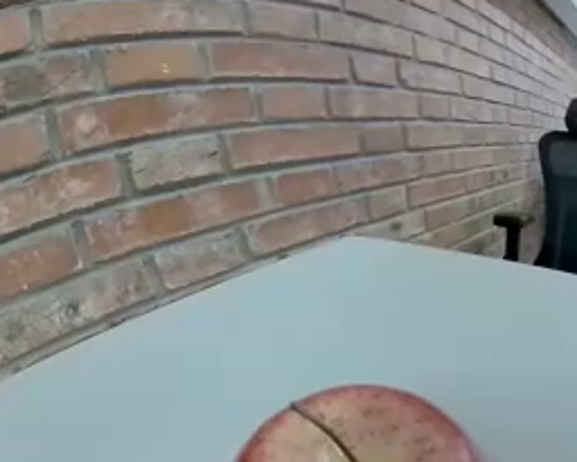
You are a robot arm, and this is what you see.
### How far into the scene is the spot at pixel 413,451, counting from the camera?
Approx. 0.066m.

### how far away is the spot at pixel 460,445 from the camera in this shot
Approx. 0.068m.

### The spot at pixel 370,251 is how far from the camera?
Approx. 0.463m.

